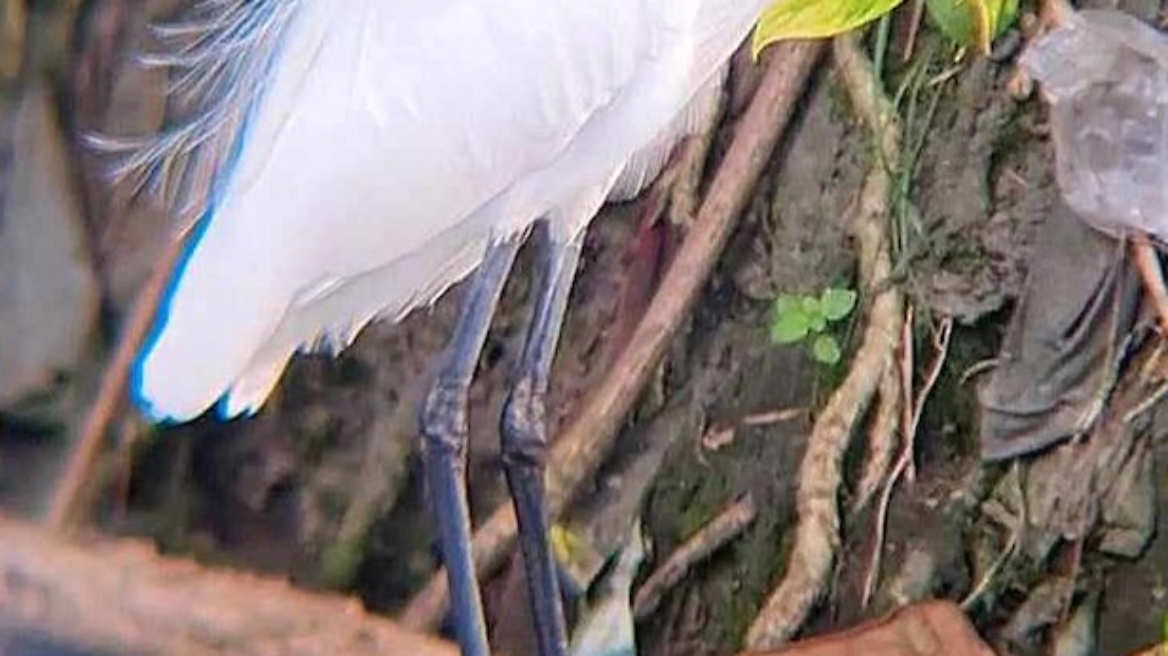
Guess how far the exposed root seen at [854, 380] is from the lens. Roughly is fine.

1.6 m

What is the Euclidean distance between the exposed root seen at [854, 380] and the little egret seen at [567, 55]? Roughly is fine.

0.4 m

